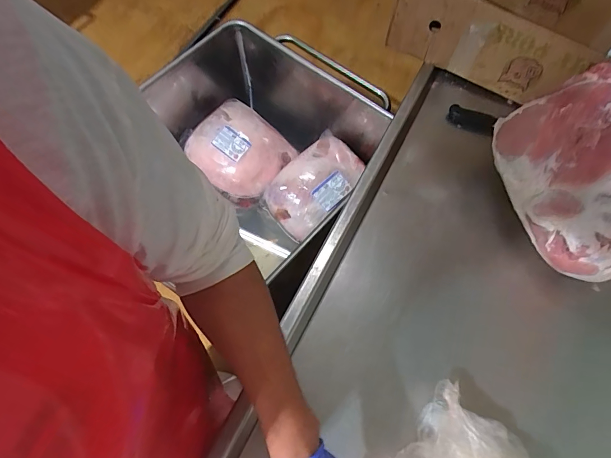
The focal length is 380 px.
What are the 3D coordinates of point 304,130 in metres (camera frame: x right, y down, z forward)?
(-0.003, -0.353, 1.365)

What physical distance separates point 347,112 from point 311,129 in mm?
227

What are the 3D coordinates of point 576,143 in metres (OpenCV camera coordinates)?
(0.405, -0.128, 0.568)

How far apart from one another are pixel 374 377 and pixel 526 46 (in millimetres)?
694

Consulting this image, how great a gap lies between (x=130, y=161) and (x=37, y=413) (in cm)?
14.7

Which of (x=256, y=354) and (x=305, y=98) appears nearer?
(x=256, y=354)

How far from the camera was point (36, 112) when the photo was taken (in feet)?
0.606

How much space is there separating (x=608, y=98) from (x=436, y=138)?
1.042ft

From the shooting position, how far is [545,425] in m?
0.630

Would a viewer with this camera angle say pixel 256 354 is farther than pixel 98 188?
Yes

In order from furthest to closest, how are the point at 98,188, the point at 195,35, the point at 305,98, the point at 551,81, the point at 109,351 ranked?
the point at 195,35 > the point at 305,98 > the point at 551,81 > the point at 98,188 > the point at 109,351

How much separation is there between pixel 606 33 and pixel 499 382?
2.043ft

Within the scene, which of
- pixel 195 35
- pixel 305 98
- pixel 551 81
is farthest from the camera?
pixel 195 35

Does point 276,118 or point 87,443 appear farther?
point 276,118

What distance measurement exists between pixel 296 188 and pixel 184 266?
743mm

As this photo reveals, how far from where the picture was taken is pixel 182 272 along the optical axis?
0.365 meters

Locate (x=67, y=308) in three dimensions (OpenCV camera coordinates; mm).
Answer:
(-105, 35, 168)

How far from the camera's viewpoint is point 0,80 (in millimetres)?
174

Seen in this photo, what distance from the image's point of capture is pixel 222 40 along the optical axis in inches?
46.50

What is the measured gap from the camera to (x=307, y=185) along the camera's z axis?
1.073 metres

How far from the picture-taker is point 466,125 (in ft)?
2.660

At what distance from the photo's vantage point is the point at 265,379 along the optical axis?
391 mm

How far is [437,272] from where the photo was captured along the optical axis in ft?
2.539
